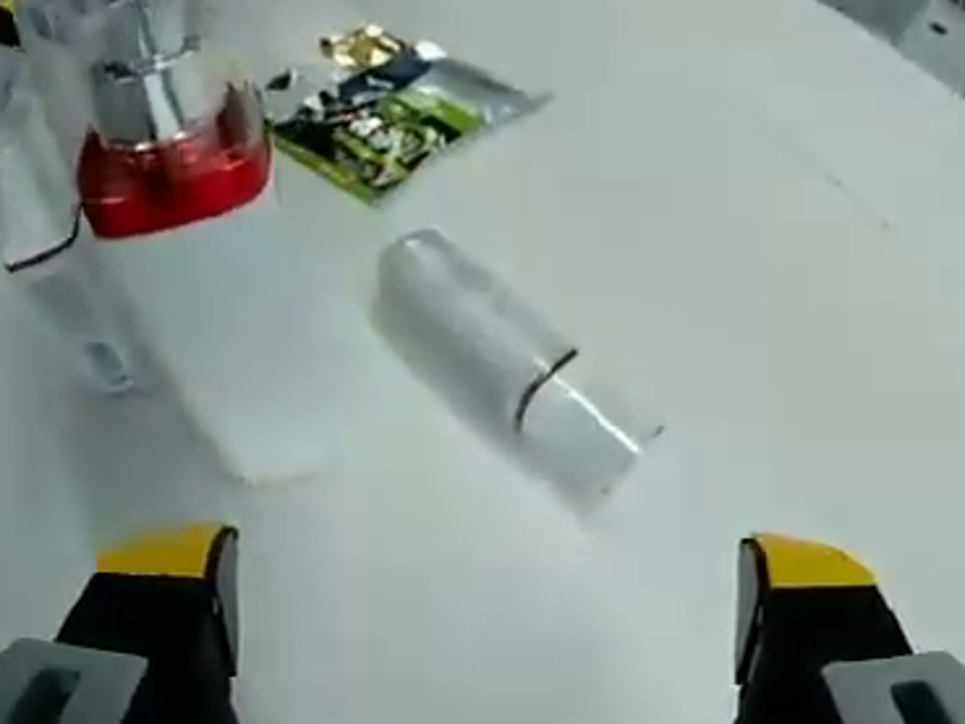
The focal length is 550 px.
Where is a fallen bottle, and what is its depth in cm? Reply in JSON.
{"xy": [511, 364], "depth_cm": 18.5}
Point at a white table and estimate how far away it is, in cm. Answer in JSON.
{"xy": [851, 260], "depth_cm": 27.5}
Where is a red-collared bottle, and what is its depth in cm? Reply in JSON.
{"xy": [171, 142], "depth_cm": 8.2}
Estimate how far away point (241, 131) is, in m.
0.089
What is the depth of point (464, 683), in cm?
13.6
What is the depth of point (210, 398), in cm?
12.4
